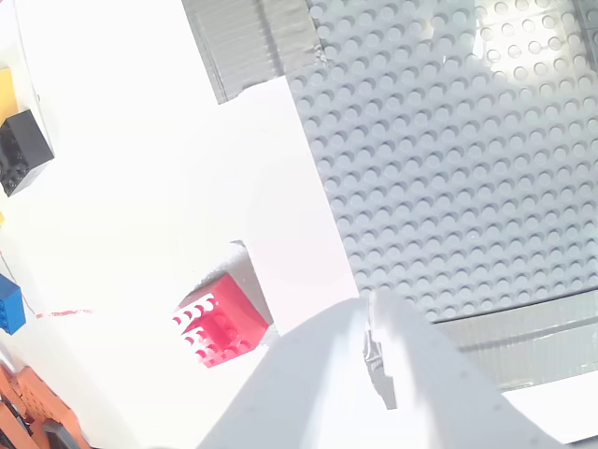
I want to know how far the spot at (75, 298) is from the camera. Roughly 26.3 cm
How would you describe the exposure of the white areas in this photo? Very bright and overexposed
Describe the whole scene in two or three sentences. A grey studded baseplate lies on a bright white surface, with strips of silvery-grey tape along its edges. A red toy brick sits off to one side of it, and blue, black and yellow-orange pieces are near the left edge. A pale, hazy shape juts in from the bottom of the picture.
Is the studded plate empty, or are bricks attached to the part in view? The visible part of the plate has no bricks attached.
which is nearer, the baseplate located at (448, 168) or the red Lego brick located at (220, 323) The baseplate
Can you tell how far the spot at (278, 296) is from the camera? Roughly 22.6 cm
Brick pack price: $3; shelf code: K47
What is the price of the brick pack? $3
